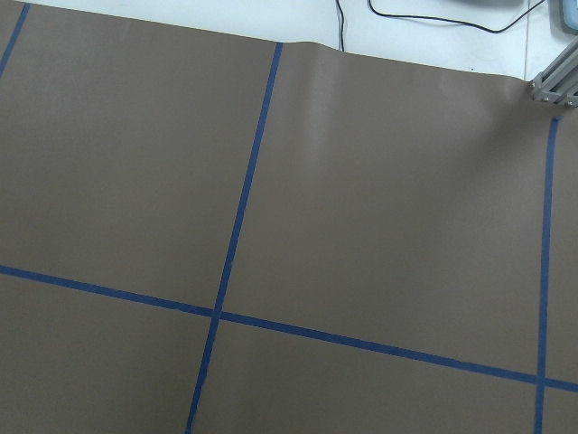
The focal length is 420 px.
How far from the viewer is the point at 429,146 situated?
57.7cm

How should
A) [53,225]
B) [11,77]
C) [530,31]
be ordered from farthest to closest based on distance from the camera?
[530,31] → [11,77] → [53,225]

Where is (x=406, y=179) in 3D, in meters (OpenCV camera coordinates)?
(0.158, -0.054, 0.566)

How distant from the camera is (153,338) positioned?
1.712 feet

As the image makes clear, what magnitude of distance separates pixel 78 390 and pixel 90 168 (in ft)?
0.939

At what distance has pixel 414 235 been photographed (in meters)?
0.547

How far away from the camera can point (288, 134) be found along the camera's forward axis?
58.5cm

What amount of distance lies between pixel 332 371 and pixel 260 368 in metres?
0.088

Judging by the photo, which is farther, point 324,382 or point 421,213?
point 421,213

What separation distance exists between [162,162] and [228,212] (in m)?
0.119

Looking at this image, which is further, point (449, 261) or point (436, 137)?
point (436, 137)

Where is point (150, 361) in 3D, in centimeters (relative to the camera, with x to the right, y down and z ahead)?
(-17.1, 17.4, 51.5)

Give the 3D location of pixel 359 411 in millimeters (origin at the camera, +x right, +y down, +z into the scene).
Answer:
(83, 228, 497)

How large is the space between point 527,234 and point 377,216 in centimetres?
19.4

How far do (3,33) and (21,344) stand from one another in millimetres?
465

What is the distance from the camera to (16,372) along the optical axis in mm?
514

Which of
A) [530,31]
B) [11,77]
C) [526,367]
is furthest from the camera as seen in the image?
[530,31]

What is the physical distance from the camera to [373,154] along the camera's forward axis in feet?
1.889

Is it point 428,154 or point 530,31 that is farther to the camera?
point 530,31

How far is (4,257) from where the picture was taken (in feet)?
1.803

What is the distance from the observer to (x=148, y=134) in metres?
0.589

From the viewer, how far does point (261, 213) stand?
559 mm

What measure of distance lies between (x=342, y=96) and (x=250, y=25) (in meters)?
0.271
